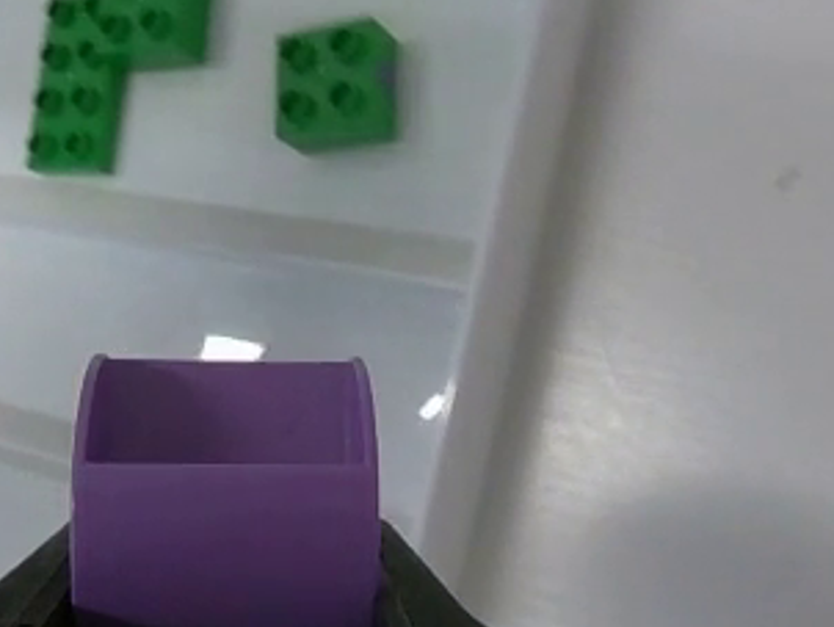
**Question:** Work out how far the green brick seen at (x=338, y=67) is from the camera's viewpoint. A rough figure will do.
**Answer:** 315 mm

**Question:** I'd like to know the width of the green brick seen at (x=338, y=67). A rough figure will do.
**Answer:** 35 mm

